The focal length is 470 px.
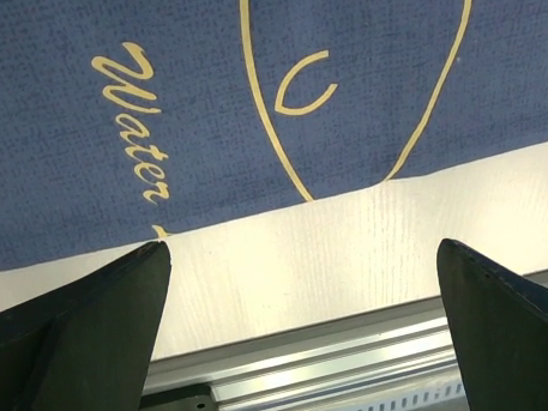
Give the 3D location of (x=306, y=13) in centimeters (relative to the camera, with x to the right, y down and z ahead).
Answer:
(1.5, -8.8, 21.1)

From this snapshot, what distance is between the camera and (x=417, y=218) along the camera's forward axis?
30.6 cm

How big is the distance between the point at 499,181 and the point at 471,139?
4.8 cm

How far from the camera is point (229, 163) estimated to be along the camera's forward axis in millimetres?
256

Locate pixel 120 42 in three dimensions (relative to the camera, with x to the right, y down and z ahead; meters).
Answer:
(-0.067, -0.072, 0.206)

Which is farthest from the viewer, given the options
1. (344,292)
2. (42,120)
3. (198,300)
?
(344,292)

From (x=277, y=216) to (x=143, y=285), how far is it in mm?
159

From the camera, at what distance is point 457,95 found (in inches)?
9.91

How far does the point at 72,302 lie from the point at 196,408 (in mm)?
318

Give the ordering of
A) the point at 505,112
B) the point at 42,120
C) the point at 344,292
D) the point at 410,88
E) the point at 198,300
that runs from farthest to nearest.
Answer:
1. the point at 344,292
2. the point at 198,300
3. the point at 505,112
4. the point at 410,88
5. the point at 42,120

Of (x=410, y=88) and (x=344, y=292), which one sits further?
(x=344, y=292)

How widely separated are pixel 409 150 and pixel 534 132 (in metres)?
0.081

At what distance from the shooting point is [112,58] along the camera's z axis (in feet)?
0.688

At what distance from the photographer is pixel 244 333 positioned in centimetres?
34.7

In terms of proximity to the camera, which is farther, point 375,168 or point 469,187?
point 469,187

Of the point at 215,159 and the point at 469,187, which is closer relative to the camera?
the point at 215,159

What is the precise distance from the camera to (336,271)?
0.323m

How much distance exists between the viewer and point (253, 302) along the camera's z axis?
327mm

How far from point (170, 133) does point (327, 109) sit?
82 millimetres

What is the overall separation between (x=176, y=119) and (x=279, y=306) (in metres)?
0.162

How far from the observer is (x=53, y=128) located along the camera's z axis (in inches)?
8.88

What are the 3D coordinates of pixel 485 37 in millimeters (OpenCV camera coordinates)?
(109, -87, 233)

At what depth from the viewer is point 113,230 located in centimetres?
26.5
